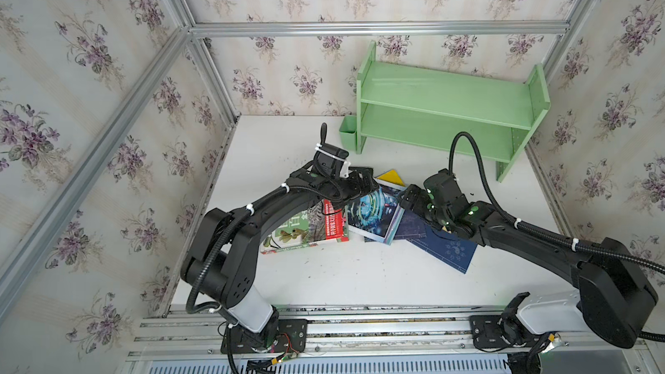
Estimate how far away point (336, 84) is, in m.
1.17
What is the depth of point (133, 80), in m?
0.76
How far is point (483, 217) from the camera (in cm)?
60.5
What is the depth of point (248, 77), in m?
1.17
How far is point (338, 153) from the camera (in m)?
0.72
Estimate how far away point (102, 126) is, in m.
0.66
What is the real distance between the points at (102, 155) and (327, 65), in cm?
71.5
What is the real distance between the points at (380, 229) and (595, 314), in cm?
52.7
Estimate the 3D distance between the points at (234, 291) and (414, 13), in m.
0.92
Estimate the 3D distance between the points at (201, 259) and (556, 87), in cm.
117.1
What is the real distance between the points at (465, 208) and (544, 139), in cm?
68.8
